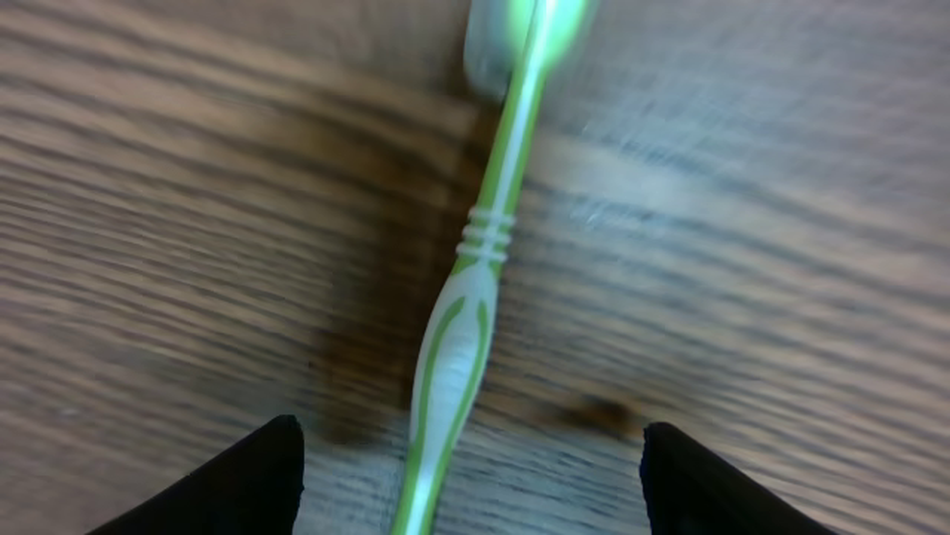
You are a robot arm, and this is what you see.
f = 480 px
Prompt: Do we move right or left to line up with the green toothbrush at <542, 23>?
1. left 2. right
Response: 2

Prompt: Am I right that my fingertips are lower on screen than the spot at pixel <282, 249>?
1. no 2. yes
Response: 2

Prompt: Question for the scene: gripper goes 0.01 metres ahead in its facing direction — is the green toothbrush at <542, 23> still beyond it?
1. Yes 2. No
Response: 1

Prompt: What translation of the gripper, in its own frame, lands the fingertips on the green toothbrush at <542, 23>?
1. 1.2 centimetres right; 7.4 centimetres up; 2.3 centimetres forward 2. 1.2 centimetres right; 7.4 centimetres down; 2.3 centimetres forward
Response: 1

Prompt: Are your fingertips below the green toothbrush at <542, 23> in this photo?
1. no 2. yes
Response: 2

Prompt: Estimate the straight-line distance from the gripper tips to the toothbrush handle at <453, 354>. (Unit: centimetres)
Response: 2.0 centimetres

